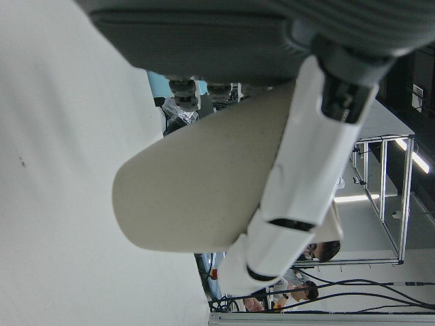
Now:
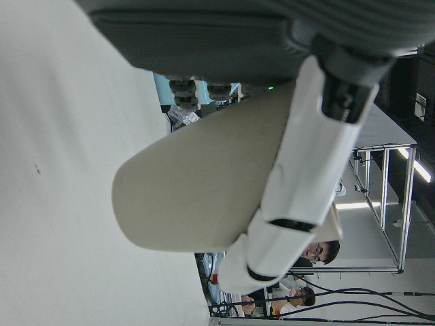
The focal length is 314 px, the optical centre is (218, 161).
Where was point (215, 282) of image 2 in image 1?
[215, 278]
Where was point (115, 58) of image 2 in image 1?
[104, 48]
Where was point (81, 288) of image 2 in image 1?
[74, 285]
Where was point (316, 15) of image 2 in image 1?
on the gripper
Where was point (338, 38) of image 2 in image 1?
on the gripper
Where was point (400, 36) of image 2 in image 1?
on the gripper
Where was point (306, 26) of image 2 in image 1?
on the gripper
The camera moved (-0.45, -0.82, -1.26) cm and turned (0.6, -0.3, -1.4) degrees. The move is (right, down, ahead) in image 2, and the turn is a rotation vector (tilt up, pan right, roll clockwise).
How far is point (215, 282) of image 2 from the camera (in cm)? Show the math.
In image 1: (215, 278)
Lens distortion: small
With the camera's turn undone = (215, 278) rotated by (-0.6, 0.3, 1.4) degrees = (214, 282)
Parallax in x = 214 - 215 = -1 px, too small to triangulate
Estimated depth ~ 100.0 cm
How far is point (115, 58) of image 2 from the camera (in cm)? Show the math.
In image 1: (104, 48)
Lens distortion: small
With the camera's turn undone = (104, 48) rotated by (-0.6, 0.3, 1.4) degrees = (109, 49)
Parallax in y = 49 - 58 = -9 px, too small to triangulate
Estimated depth ~ 43.8 cm
